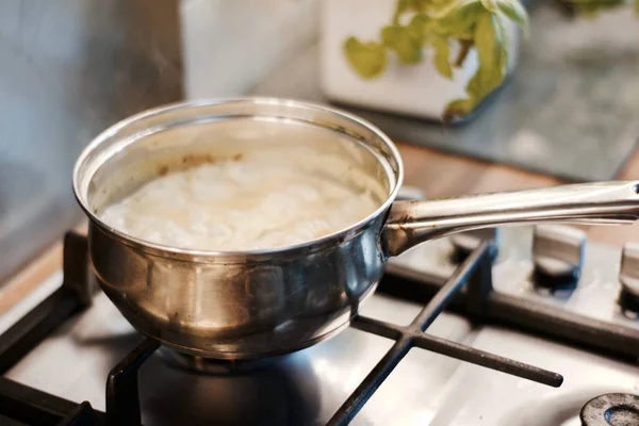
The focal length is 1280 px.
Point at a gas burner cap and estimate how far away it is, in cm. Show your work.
Location: (214, 363)
Edge pixels: (162, 358), (283, 357)
Size in pixels = √((283 - 162)² + (358 - 357)²) = 121 px
True size ≈ 6.6 cm
Distance from the camera = focal length × true size / size in pixels = 1280 × 6.6 / 121 = 69.8 cm
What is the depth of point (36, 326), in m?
0.718
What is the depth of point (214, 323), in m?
0.612
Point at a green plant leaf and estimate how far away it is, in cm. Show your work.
Location: (487, 64)
Edge pixels: (465, 114), (501, 15)
Size in pixels = √((501 - 465)² + (114 - 15)²) = 105 px
True size ≈ 6.3 cm
Distance from the camera = focal length × true size / size in pixels = 1280 × 6.3 / 105 = 76.8 cm
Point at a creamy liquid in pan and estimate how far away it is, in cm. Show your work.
Location: (238, 208)
Edge pixels: (99, 214), (378, 203)
Size in pixels = √((378 - 99)² + (214 - 203)²) = 279 px
True size ≈ 15.7 cm
Distance from the camera = focal length × true size / size in pixels = 1280 × 15.7 / 279 = 72.0 cm
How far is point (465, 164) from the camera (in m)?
0.913
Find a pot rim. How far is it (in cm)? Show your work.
Location: (235, 254)
Edge pixels: (76, 190), (402, 180)
Size in pixels = √((402 - 76)² + (190 - 180)²) = 326 px
True size ≈ 15.3 cm
Distance from the camera = focal length × true size / size in pixels = 1280 × 15.3 / 326 = 60.1 cm
